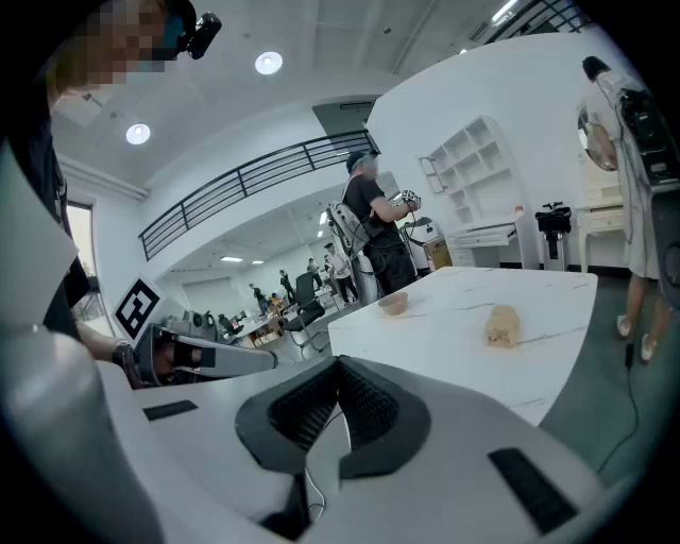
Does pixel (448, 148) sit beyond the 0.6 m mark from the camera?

Yep.

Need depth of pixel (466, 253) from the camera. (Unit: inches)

65.5 in from the camera.

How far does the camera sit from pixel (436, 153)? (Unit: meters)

1.725 m, roughly.

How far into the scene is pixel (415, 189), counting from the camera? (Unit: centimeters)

Approximately 261.8 cm.

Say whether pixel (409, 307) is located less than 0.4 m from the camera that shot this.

Nope.

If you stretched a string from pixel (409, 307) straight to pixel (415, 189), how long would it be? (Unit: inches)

Around 115.6 in.

